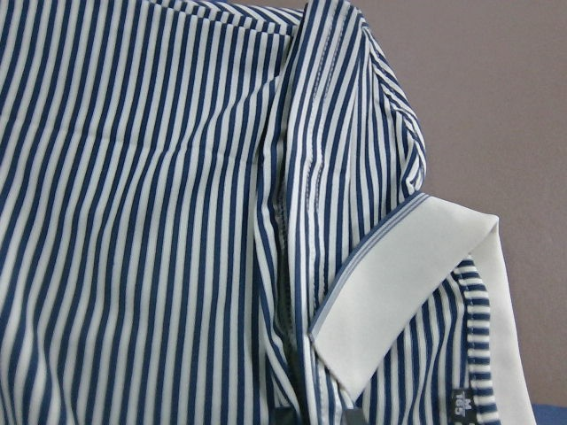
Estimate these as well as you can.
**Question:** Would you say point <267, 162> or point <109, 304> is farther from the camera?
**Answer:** Point <267, 162>.

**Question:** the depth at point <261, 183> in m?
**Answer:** Roughly 0.191 meters from the viewpoint.

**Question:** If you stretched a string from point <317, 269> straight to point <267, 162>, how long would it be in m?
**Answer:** It's about 0.056 meters.

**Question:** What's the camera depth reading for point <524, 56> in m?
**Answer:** About 0.274 meters from the camera.

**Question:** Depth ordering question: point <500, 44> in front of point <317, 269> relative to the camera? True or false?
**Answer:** false

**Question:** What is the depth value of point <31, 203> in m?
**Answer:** Somewhere near 0.171 meters.

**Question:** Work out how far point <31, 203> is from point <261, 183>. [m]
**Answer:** They're about 0.098 meters apart.

